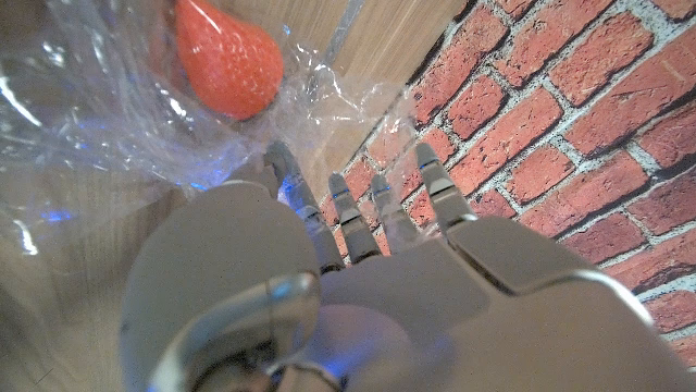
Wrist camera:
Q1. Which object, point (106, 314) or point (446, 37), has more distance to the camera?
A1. Of point (106, 314) and point (446, 37), the one farther from the camera is point (446, 37).

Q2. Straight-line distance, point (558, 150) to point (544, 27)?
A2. In the real scene, point (558, 150) and point (544, 27) are separated by 15.8 centimeters, point to point.

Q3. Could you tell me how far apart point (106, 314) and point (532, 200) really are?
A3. The vector from point (106, 314) to point (532, 200) has a length of 56.3 centimeters.

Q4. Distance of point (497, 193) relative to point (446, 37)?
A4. distance from point (446, 37) to point (497, 193) is roughly 24.8 centimeters

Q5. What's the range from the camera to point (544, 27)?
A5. From where the picture was taken, point (544, 27) is about 32.8 centimeters away.

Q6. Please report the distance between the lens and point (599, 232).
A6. From the lens, point (599, 232) is about 37.1 centimeters away.

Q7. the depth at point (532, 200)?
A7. Measured from the camera, point (532, 200) is 39.5 centimeters away.

